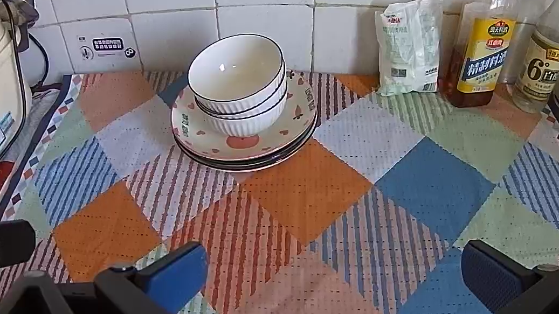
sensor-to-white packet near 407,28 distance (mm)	563
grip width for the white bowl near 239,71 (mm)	118
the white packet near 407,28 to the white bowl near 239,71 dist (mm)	255
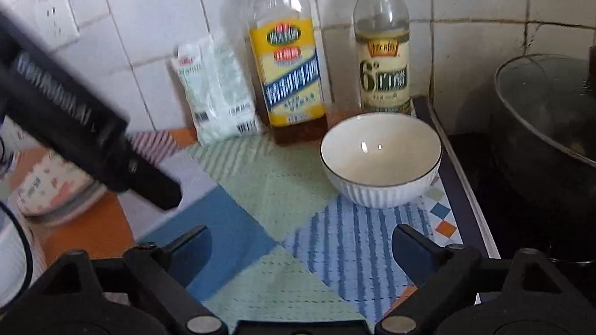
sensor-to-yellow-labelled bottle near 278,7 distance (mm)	339
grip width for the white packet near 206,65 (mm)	84
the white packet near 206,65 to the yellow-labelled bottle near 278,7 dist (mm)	133
